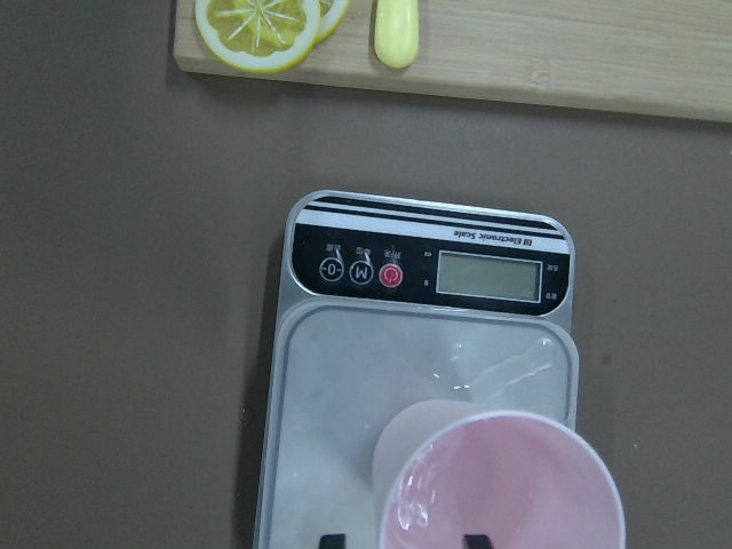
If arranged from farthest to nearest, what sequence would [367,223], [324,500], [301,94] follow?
[301,94] → [367,223] → [324,500]

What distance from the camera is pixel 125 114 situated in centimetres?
26.8

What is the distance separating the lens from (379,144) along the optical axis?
0.285m

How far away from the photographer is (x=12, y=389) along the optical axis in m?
0.255

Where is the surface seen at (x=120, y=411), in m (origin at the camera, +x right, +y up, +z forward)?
(-0.121, -0.066, 0.261)

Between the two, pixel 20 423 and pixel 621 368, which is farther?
pixel 621 368

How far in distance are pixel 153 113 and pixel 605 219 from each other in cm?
25.0

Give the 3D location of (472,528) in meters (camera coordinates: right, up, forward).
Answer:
(0.045, -0.108, 0.227)

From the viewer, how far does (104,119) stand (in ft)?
0.876

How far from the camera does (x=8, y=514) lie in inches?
9.92

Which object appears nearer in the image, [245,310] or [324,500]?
[324,500]

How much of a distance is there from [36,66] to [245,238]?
0.439 feet

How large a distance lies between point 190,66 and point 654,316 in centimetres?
28.3

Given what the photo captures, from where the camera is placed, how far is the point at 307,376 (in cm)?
23.7

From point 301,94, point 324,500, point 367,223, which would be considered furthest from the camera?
point 301,94

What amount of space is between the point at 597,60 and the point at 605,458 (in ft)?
0.713

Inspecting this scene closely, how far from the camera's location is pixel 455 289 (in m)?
0.264

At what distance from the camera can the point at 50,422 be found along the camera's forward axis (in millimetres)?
256

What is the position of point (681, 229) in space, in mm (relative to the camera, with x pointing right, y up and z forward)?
(181, 28, 305)

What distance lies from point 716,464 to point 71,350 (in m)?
0.353

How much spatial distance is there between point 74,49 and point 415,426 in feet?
0.811

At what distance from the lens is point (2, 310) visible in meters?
0.256

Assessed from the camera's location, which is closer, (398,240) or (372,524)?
(372,524)
